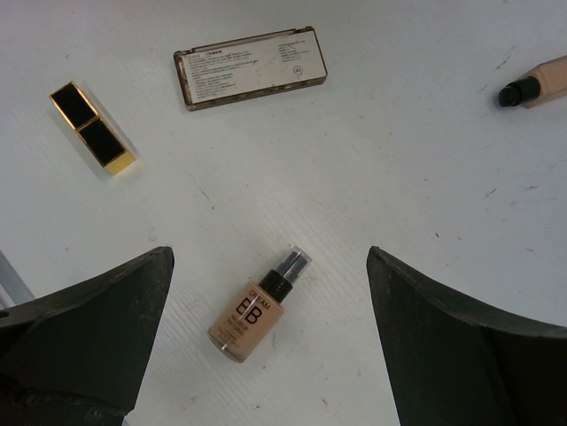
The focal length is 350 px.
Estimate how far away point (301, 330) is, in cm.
29.0
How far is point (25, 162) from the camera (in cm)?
28.5
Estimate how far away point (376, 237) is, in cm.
30.7
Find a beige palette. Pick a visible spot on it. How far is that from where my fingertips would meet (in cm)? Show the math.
Where the fingertips would meet: at (269, 257), depth ≈ 14.9 cm
Beige palette: at (249, 67), depth ≈ 30.3 cm
Forward = object depth - fingertip depth = 30.3 - 14.9 = 15.4 cm
Right of the fingertips ≈ -2.4 cm
Down from the fingertips ≈ -14.9 cm
Distance = sqrt(forward^2 + right^2 + down^2) = sqrt(15.4^2 + (-2.4)^2 + (-14.9)^2) = 21.6 cm
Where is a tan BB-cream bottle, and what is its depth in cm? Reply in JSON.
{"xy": [257, 310], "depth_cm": 25.4}
